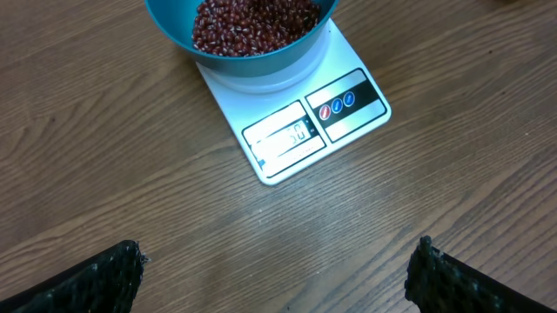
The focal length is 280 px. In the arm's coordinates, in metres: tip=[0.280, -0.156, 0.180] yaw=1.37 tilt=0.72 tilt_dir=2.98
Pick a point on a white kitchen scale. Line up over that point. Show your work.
White kitchen scale: at (298, 111)
Spot straight below the gripper: (284, 243)
Offset right in the picture ~ 0.014 m
Offset up in the picture ~ 0.127 m
Picture right, in the arm's axes = (cos(yaw), sin(yaw)) = (cos(1.37), sin(1.37)) = (0.199, 0.980)
Picture up, in the arm's axes = (-sin(yaw), cos(yaw)) = (-0.980, 0.199)
Move = offset right * picture right + offset up * picture up = 0.014 * (0.199, 0.980) + 0.127 * (-0.980, 0.199) = (-0.122, 0.039) m
Goal = tip + move = (0.280, -0.156) + (-0.122, 0.039) = (0.158, -0.117) m
Length of the move = sqrt((-0.122)**2 + 0.039**2) = 0.128 m
Lined up already (within 0.02 m)? 0.128 >= 0.02, so no
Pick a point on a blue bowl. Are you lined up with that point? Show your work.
Blue bowl: at (172, 12)
Spot straight below the gripper: (284, 243)
Offset right in the picture ~ -0.102 m
Offset up in the picture ~ 0.202 m
Picture right, in the arm's axes = (cos(yaw), sin(yaw)) = (cos(1.37), sin(1.37)) = (0.199, 0.980)
Picture up, in the arm's axes = (-sin(yaw), cos(yaw)) = (-0.980, 0.199)
Move = offset right * picture right + offset up * picture up = -0.102 * (0.199, 0.980) + 0.202 * (-0.980, 0.199) = (-0.218, -0.060) m
Goal = tip + move = (0.280, -0.156) + (-0.218, -0.060) = (0.062, -0.216) m
Length of the move = sqrt((-0.218)**2 + (-0.060)**2) = 0.226 m
Lined up (within 0.02 m)? 0.226 >= 0.02, so no
